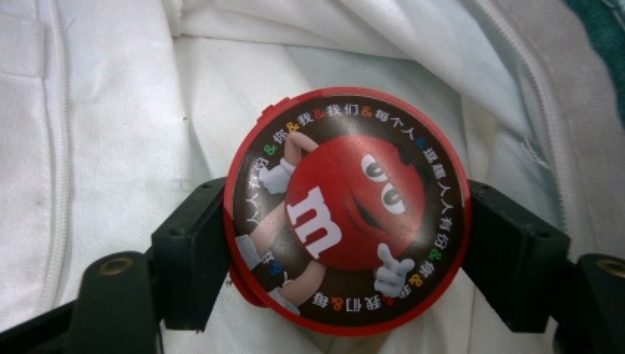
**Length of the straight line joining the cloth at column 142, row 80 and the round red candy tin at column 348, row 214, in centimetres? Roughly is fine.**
13 cm

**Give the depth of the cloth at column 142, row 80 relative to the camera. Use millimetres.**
152 mm

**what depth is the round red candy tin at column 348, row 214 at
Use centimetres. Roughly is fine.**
7 cm

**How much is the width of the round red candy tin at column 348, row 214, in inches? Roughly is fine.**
2 in

